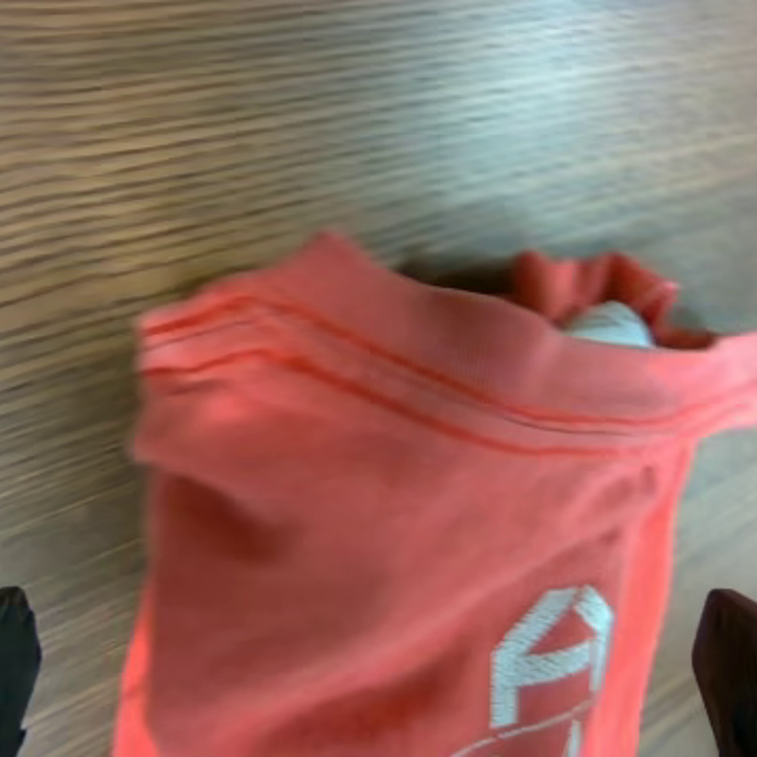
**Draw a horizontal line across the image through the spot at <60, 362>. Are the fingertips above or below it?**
below

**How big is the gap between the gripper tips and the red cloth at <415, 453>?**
5.3cm

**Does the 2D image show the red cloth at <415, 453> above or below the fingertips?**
above

